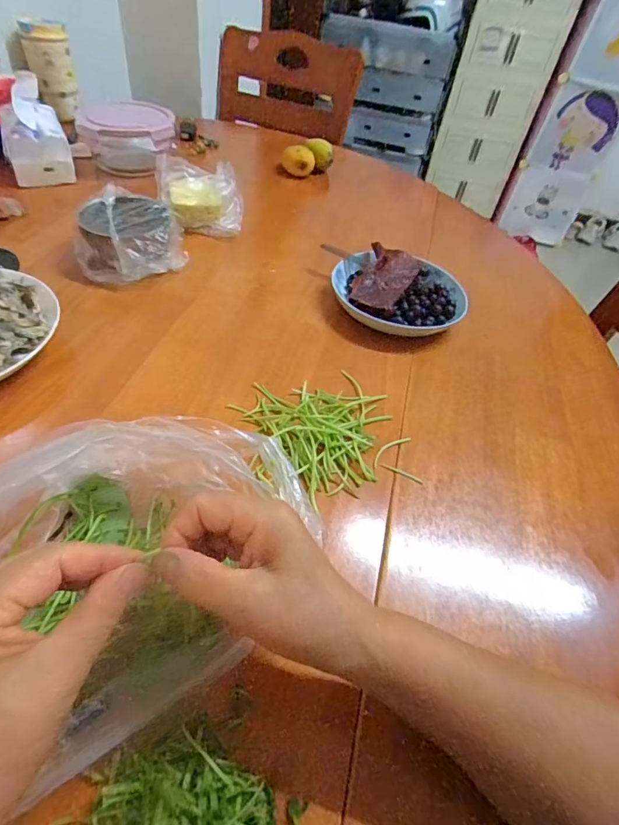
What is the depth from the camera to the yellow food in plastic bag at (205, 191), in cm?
66.4
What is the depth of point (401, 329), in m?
0.54
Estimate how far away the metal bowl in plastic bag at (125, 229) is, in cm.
58.3
